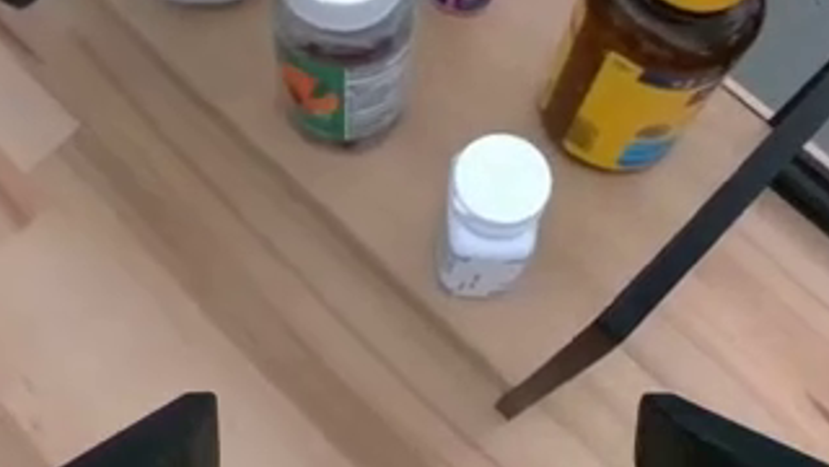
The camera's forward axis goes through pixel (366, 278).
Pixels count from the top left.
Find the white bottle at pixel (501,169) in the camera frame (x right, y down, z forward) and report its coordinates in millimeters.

(57, -43, 336)

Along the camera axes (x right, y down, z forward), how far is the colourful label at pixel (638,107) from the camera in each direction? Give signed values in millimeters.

(120, -73, 359)

